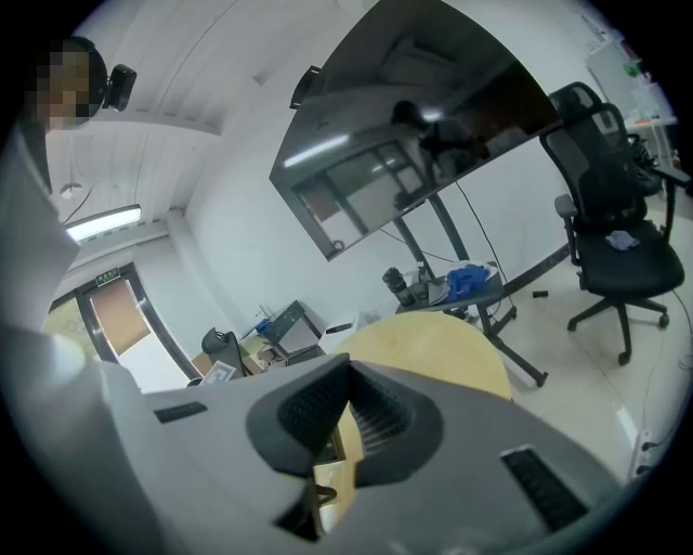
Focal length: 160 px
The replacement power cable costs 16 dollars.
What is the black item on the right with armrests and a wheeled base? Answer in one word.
Chair
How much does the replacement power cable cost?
The replacement power cable costs 16 dollars.
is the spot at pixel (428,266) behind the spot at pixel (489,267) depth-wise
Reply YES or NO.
YES
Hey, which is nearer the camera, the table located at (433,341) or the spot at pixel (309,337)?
table located at (433,341)
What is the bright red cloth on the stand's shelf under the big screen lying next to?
The cloth is blue, not red.
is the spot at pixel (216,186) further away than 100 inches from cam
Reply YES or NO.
NO
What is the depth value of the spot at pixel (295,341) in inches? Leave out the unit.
63.1
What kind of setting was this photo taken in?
An indoor office or lab room
